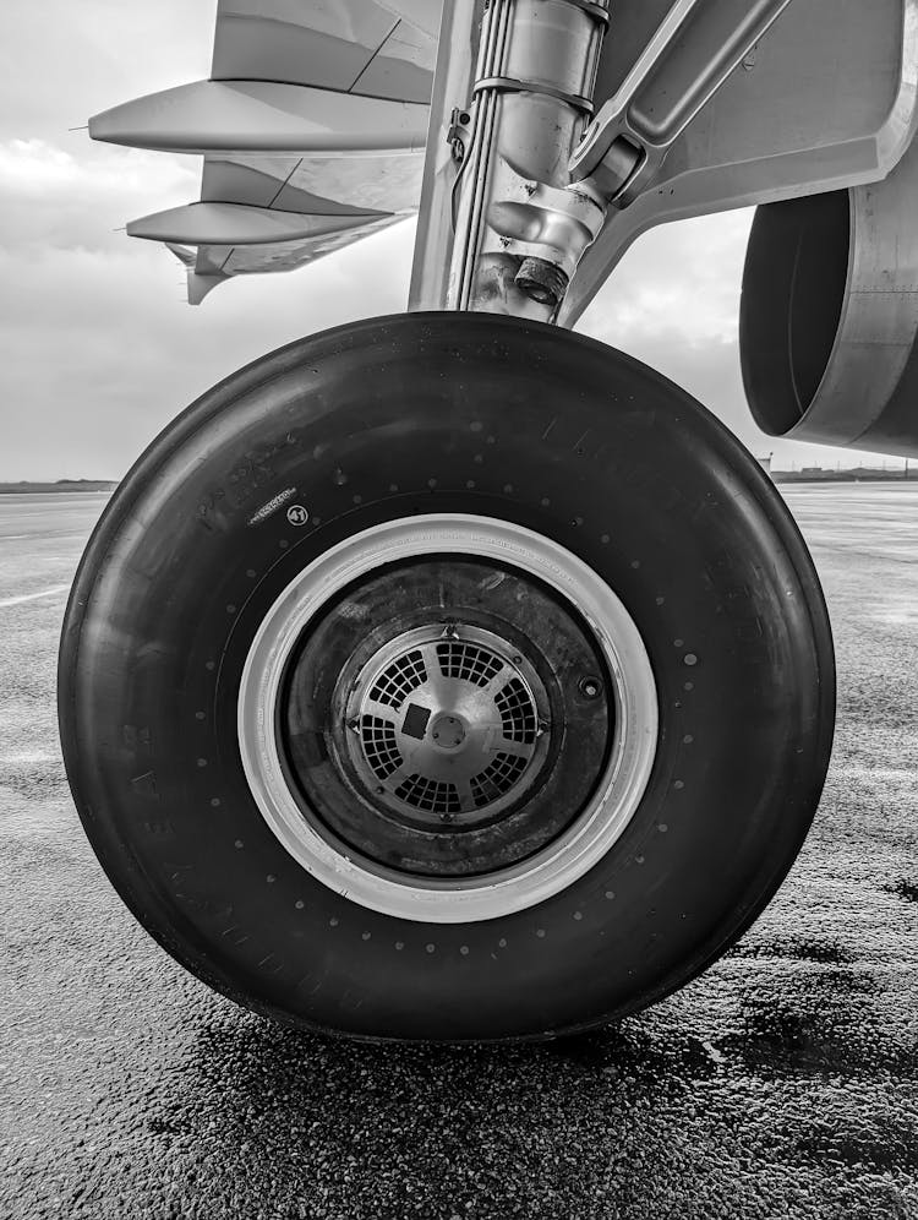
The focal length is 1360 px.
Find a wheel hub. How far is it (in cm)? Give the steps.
Position in the image: (520, 647)
Edges: (241, 713), (656, 720)
Apparent span = √((656 − 241)² + (720 − 713)²) = 415 px
Physical span ≈ 61.3 cm
Depth = focal length × physical span ÷ apparent span = 1360 × 61.3 ÷ 415 = 200.9 cm
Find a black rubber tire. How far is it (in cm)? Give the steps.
Position in the image: (476, 461)
Edges: (60, 675), (831, 663)
Apparent span = √((831 − 60)² + (675 − 663)²) = 771 px
Physical span ≈ 111.8 cm
Depth = focal length × physical span ÷ apparent span = 1360 × 111.8 ÷ 771 = 197.2 cm
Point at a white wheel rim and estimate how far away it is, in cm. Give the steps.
Position in the image: (561, 848)
Edges: (245, 664), (645, 782)
Apparent span = √((645 − 245)² + (782 − 664)²) = 417 px
Physical span ≈ 60.9 cm
Depth = focal length × physical span ÷ apparent span = 1360 × 60.9 ÷ 417 = 198.6 cm
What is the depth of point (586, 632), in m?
2.01
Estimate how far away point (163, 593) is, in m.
1.96
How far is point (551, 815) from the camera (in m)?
2.01
